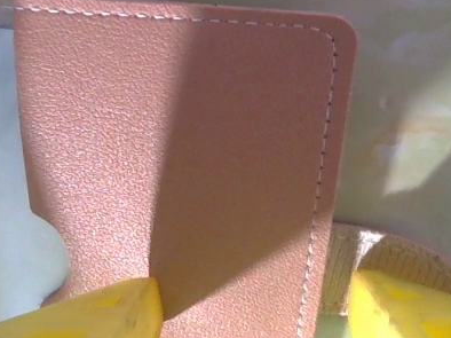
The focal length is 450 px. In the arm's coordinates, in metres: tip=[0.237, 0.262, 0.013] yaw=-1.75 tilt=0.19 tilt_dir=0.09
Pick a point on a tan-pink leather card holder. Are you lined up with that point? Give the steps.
Tan-pink leather card holder: at (182, 125)
Going straight down, the gripper lands at: (254, 295)
Gap right in the image ≈ -0.013 m
Gap up in the image ≈ 0.036 m
Image right, in the arm's axes = (cos(yaw), sin(yaw)) = (cos(-1.75), sin(-1.75)) = (-0.178, -0.984)
Image up, in the arm's axes = (-sin(yaw), cos(yaw)) = (0.984, -0.178)
Move = gap right × image right + gap up × image up = -0.013 × (-0.178, -0.984) + 0.036 × (0.984, -0.178) = (0.038, 0.006) m
Target = tip + move = (0.237, 0.262) + (0.038, 0.006) = (0.275, 0.268) m
Distance to move = √(0.038² + 0.006²) = 0.038 m
Lined up (within 0.02 m)? 0.038 ≥ 0.02, so no
